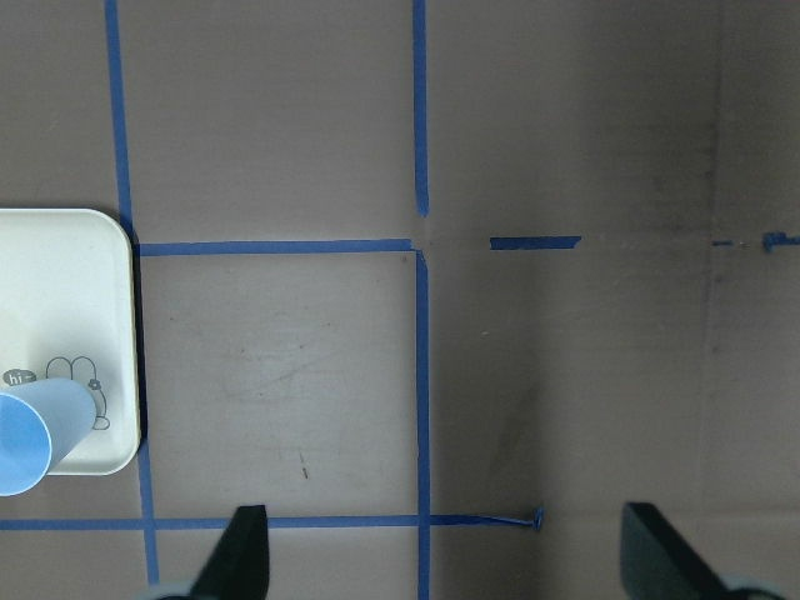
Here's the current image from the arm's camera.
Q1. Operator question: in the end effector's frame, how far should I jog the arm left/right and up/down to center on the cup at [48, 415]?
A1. Left: 27.0 cm, down: 5.2 cm.

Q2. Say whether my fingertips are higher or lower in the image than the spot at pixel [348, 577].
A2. Higher.

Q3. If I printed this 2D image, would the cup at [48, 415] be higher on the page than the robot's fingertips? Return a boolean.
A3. True.

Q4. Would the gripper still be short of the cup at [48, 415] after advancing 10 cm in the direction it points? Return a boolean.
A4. True

